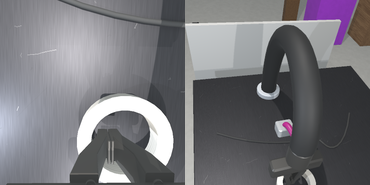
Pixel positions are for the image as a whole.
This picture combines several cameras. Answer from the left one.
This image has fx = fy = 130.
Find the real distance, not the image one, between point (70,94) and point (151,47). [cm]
11.5 cm
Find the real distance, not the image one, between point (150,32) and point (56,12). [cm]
11.6 cm
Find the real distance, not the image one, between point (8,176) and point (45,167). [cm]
5.5 cm
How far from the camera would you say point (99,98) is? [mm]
169 mm
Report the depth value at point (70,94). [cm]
16.9 cm
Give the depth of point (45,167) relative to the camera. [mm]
181 mm
